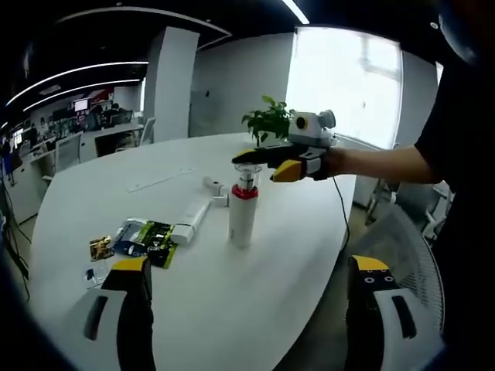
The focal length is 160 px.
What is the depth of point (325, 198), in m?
0.552
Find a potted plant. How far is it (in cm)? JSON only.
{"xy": [274, 120], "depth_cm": 94.0}
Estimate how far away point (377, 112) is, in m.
1.580
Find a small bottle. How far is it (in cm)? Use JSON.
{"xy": [243, 200], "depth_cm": 26.4}
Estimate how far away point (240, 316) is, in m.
0.186
